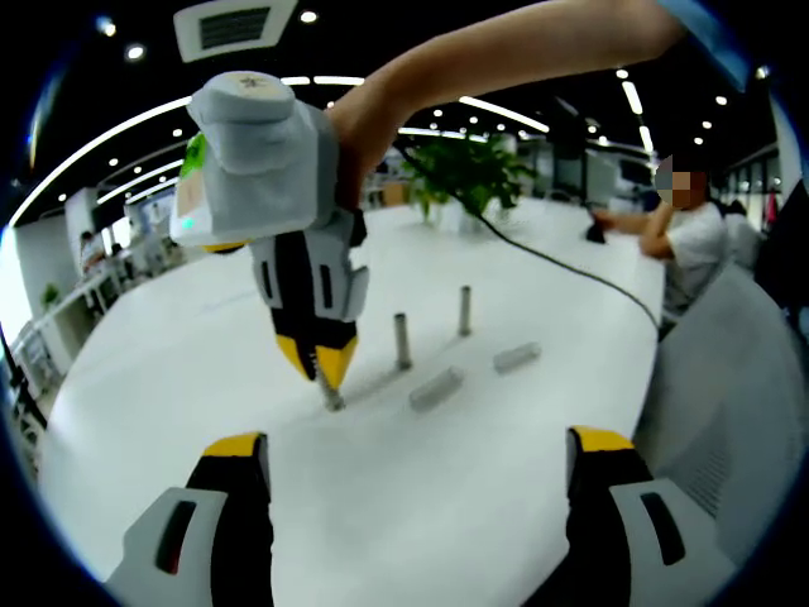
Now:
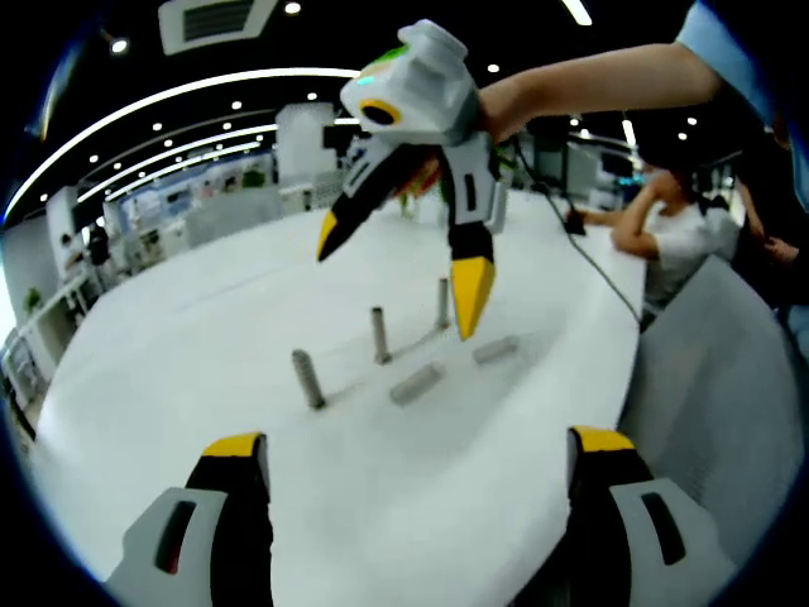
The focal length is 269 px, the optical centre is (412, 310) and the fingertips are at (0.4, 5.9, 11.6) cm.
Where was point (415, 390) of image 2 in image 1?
[434, 396]
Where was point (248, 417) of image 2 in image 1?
[259, 419]
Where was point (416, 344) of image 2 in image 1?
[437, 351]
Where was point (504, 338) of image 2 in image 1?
[526, 345]
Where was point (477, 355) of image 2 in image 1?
[497, 362]
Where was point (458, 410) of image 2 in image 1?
[476, 416]
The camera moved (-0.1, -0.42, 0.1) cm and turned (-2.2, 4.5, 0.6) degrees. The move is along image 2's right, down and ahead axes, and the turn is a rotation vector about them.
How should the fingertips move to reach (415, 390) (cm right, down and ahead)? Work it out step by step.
In image 1: (434, 396)
Lens distortion: small
Without the rotation = (434, 396) rotated by (2.2, -4.5, -0.6) degrees = (414, 384)
Disparity in y = 384 - 390 = -6 px, too small to triangulate
Depth ~ 22.4 cm
Right of the camera ~ 0.3 cm
Down from the camera ~ 7.0 cm
Offset = (right, down, depth) - fingertips = (0.3, 7.0, 22.4) - (0.4, 5.9, 11.6) = (-0.1, 1.1, 10.8) cm
Between the fingers? no
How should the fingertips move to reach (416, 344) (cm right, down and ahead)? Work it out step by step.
In image 1: (437, 351)
Lens distortion: small
Without the rotation = (437, 351) rotated by (2.2, -4.5, -0.6) degrees = (416, 340)
Disparity in y = 340 - 344 = -4 px, too small to triangulate
Depth ~ 28.1 cm
Right of the camera = (x - centre x) * depth / focal length = (416 - 412) * 28.1 / 269 = 0.4 cm
Down from the camera = (y - centre y) * depth / focal length = (344 - 310) * 28.1 / 269 = 3.6 cm
Offset = (right, down, depth) - fingertips = (0.4, 3.6, 28.1) - (0.4, 5.9, 11.6) = (0.0, -2.3, 16.5) cm
Between the fingers? no
